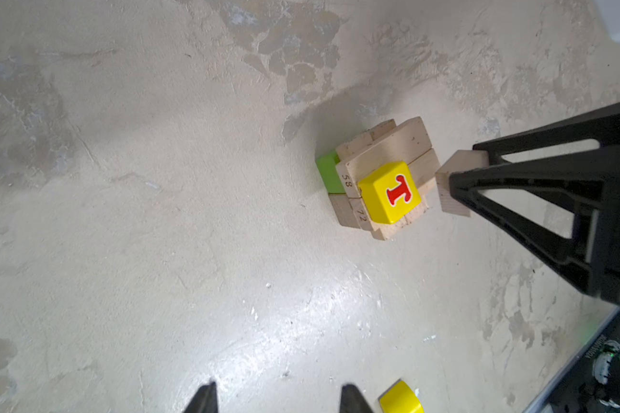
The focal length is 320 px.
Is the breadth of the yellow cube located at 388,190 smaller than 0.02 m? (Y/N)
N
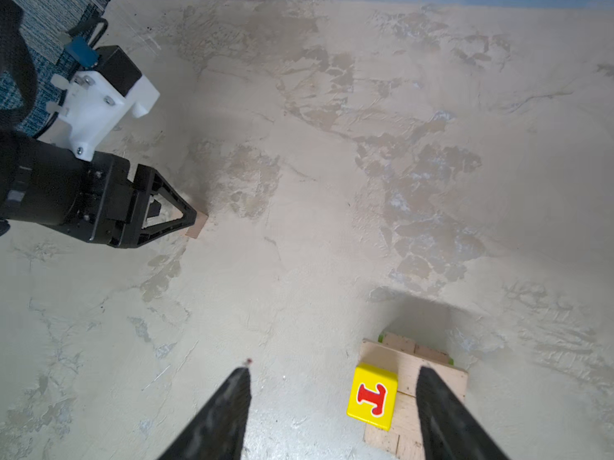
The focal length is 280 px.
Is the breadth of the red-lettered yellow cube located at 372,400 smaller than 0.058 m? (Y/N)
Y
